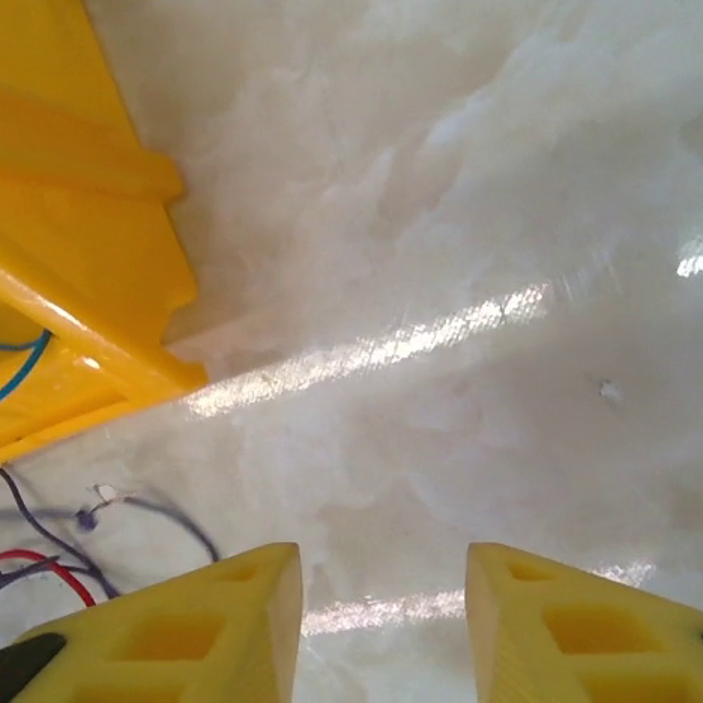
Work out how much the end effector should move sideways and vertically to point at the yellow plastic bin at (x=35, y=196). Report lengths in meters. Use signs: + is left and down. 0.067, -0.050
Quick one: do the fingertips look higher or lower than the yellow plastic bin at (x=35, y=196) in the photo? lower
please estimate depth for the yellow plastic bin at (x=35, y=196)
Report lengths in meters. 0.113
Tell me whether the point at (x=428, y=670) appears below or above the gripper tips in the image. below
